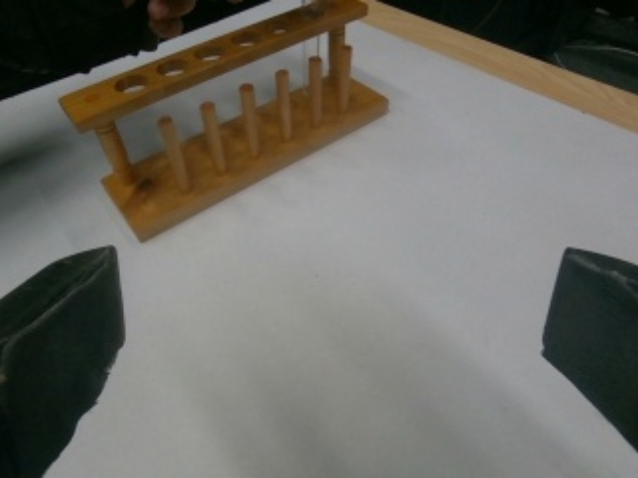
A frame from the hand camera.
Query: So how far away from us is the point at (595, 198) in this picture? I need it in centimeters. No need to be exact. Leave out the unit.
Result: 32
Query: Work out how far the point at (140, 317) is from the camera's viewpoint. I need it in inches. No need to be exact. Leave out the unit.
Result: 10
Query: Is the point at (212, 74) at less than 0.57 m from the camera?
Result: yes
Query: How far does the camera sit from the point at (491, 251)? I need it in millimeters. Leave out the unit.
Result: 289
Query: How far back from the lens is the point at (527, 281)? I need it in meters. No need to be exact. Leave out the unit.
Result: 0.27
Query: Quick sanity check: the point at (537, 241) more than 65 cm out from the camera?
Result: no
